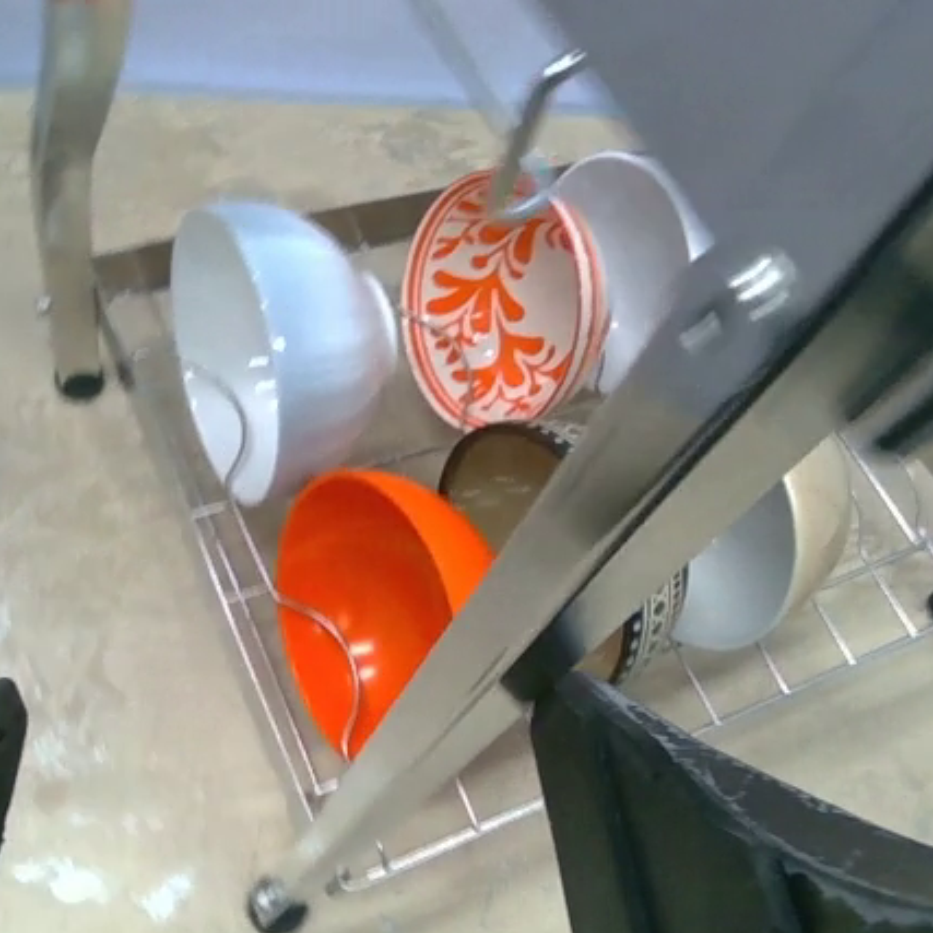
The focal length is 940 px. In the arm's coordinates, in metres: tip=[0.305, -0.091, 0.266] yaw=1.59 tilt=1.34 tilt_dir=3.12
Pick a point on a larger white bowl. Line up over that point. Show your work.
Larger white bowl: at (617, 186)
Going straight down, the gripper lands at: (217, 909)
Offset right in the image: about 0.155 m
Offset up in the image: about 0.294 m
Image right, in the arm's axes = (cos(yaw), sin(yaw)) = (cos(1.59), sin(1.59)) = (-0.019, 1.000)
Image up, in the arm's axes = (-sin(yaw), cos(yaw)) = (-1.000, -0.019)
Move = offset right * image right + offset up * image up = 0.155 * (-0.019, 1.000) + 0.294 * (-1.000, -0.019) = (-0.297, 0.149) m
New position = tip + move = (0.305, -0.091) + (-0.297, 0.149) = (0.008, 0.058) m
Distance to move = sqrt((-0.297)^2 + 0.149^2) = 0.332 m
Already lined up (within 0.02 m)? 0.332 >= 0.02, so no
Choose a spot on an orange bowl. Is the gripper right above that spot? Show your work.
Orange bowl: at (385, 556)
Going straight down, the gripper lands at: (217, 909)
Offset right in the image: about 0.049 m
Offset up in the image: about 0.110 m
Image right, in the arm's axes = (cos(yaw), sin(yaw)) = (cos(1.59), sin(1.59)) = (-0.019, 1.000)
Image up, in the arm's axes = (-sin(yaw), cos(yaw)) = (-1.000, -0.019)
Move = offset right * image right + offset up * image up = 0.049 * (-0.019, 1.000) + 0.110 * (-1.000, -0.019) = (-0.111, 0.047) m
New position = tip + move = (0.305, -0.091) + (-0.111, 0.047) = (0.194, -0.044) m
Distance to move = sqrt((-0.111)^2 + 0.047^2) = 0.121 m
Lined up (within 0.02 m)? 0.121 >= 0.02, so no
